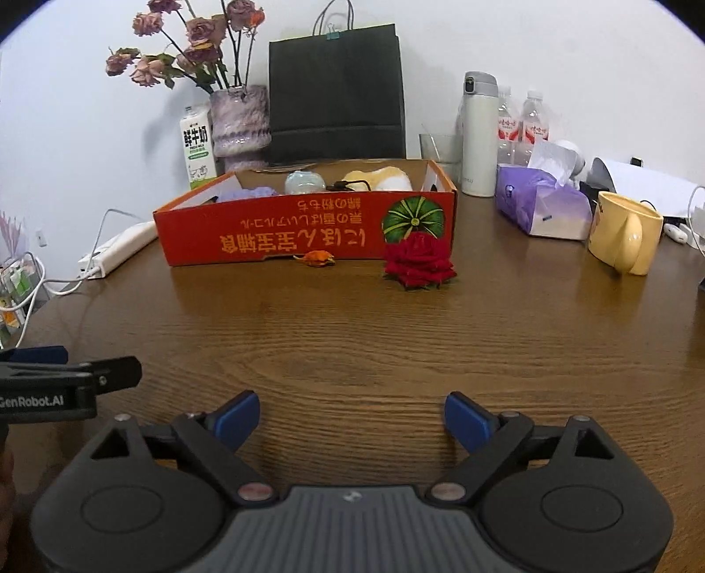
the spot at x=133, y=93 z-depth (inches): 23.4
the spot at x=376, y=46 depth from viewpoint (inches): 16.5
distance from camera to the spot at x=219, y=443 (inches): 2.8
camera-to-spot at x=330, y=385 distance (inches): 7.3
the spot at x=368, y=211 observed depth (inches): 11.2
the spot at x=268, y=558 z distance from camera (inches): 1.5
